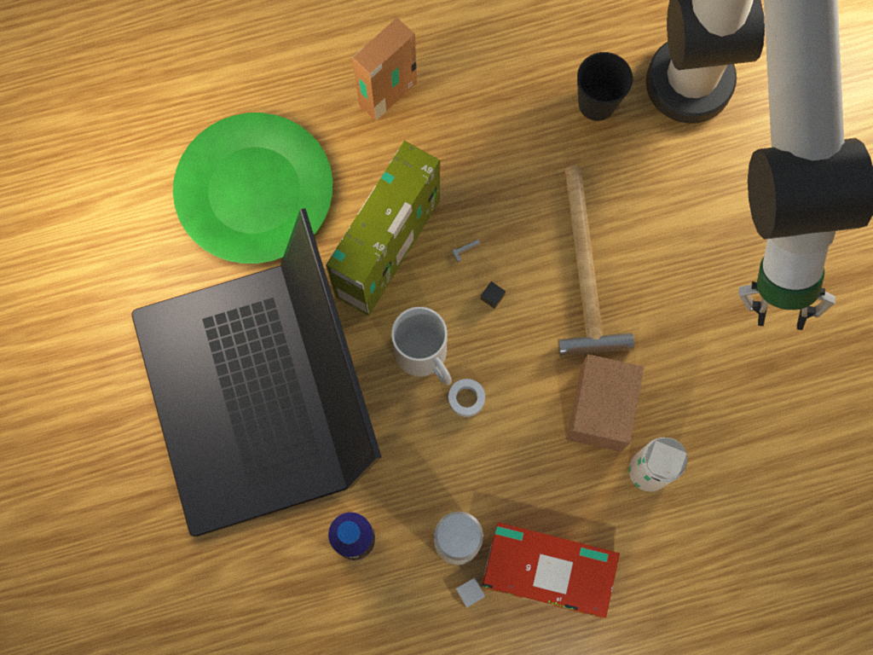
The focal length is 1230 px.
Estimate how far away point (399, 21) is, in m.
1.791
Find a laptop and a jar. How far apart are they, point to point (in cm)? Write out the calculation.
Laptop: pixel (257, 391), depth ≈ 182.0 cm
Jar: pixel (658, 464), depth ≈ 166.1 cm
Difference across the image ≈ 57.2 cm
Depth difference = 182.0 - 166.1 = 15.9 cm
Distance = sqrt(difference across the image^2 + depth difference^2) = sqrt(57.2^2 + 15.9^2) = 59.4 cm
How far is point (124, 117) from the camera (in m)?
1.936
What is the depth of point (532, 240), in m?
1.888
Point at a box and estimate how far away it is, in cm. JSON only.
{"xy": [385, 68], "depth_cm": 180.0}
